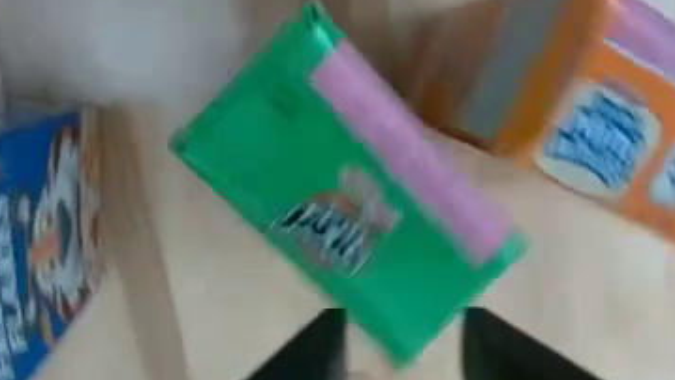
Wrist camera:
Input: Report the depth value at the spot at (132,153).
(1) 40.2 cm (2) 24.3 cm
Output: 2
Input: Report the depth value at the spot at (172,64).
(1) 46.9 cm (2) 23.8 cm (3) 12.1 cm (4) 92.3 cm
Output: 2
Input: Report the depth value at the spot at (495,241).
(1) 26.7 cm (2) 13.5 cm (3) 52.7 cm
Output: 2
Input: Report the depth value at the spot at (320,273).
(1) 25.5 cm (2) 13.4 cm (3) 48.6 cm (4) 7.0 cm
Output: 2
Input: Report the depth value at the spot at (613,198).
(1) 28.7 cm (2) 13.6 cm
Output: 2
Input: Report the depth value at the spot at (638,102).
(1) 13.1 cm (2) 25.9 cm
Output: 1
